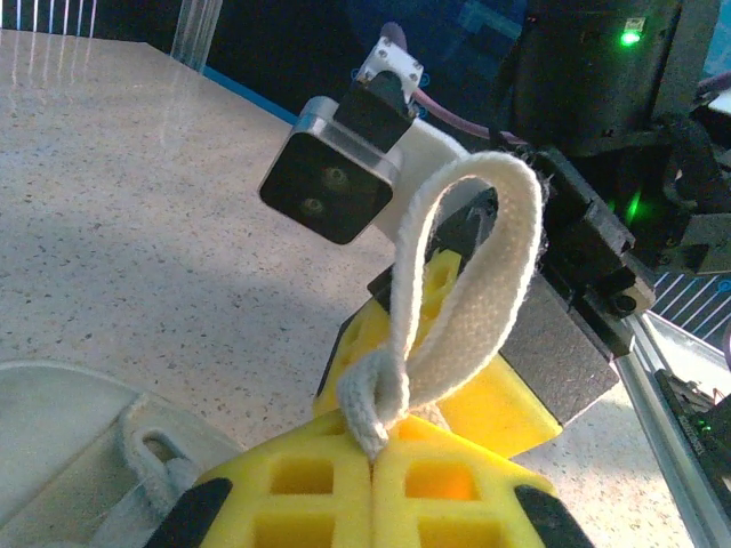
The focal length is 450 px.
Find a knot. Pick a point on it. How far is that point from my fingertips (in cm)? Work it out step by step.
Where the fingertips would meet: at (371, 436), depth: about 9.3 cm
Knot: at (374, 387), depth: about 7.7 cm
Forward = object depth - fingertip depth = 7.7 - 9.3 = -1.6 cm
Right of the fingertips: about 0.0 cm
Down from the fingertips: about -1.4 cm
Distance = sqrt(forward^2 + right^2 + down^2) = sqrt((-1.6)^2 + 0.0^2 + (-1.4)^2) = 2.1 cm
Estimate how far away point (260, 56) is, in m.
0.685
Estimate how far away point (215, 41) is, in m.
0.695
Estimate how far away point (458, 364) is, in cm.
7.6
